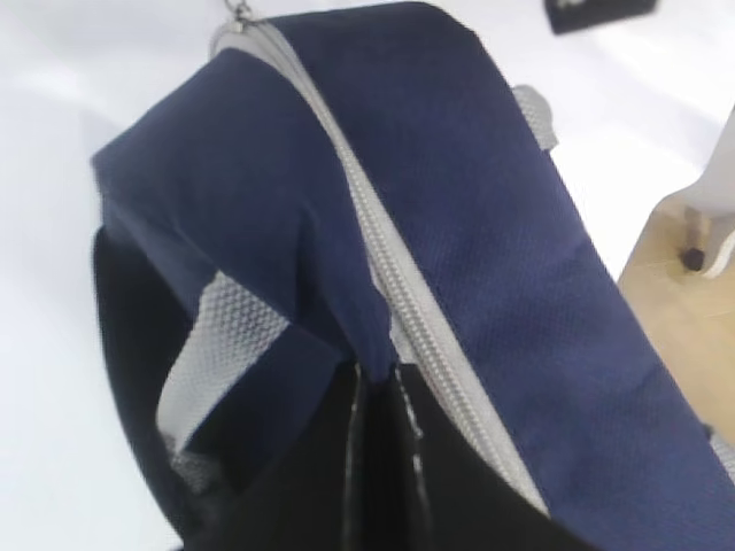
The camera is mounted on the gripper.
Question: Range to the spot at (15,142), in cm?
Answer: 32.6 centimeters

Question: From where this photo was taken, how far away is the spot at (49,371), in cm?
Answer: 30.4 centimeters

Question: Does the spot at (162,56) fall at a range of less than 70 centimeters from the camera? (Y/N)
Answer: Y

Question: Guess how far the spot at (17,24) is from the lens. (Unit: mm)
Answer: 341 millimeters

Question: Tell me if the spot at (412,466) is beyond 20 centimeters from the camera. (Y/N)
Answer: N

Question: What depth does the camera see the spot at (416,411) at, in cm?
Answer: 9.6 centimeters

